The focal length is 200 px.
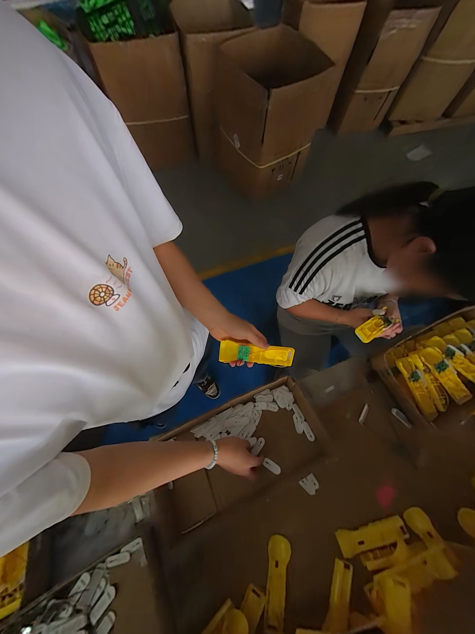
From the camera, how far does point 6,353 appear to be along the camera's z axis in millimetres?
148

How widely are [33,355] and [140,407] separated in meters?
0.249

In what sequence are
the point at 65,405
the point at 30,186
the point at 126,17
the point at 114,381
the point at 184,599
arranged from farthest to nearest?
the point at 126,17 → the point at 184,599 → the point at 114,381 → the point at 65,405 → the point at 30,186

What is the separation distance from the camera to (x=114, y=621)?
394mm

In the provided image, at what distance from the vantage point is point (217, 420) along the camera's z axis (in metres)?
0.574

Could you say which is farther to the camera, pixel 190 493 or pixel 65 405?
pixel 190 493

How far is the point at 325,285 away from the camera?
0.564 metres

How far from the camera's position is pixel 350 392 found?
2.009 ft

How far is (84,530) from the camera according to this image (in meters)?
0.490

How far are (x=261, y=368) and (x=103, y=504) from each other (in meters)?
1.015

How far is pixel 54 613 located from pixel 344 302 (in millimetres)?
949

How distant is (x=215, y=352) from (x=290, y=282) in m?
0.834

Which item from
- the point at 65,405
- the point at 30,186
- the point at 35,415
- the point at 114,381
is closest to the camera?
the point at 30,186

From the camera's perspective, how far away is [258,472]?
531 mm

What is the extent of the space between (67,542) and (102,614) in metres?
0.166

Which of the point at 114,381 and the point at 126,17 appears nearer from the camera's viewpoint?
the point at 114,381

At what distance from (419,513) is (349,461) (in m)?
0.183

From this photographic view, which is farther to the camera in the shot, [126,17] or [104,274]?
[126,17]

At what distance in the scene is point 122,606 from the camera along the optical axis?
406 millimetres

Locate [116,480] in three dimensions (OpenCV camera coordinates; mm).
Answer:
(-199, 267, 328)

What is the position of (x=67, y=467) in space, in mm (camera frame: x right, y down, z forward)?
(-215, 191, 254)

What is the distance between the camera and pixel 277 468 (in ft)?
1.721

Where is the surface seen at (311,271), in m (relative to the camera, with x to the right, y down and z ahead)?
(0.202, -0.123, 0.546)
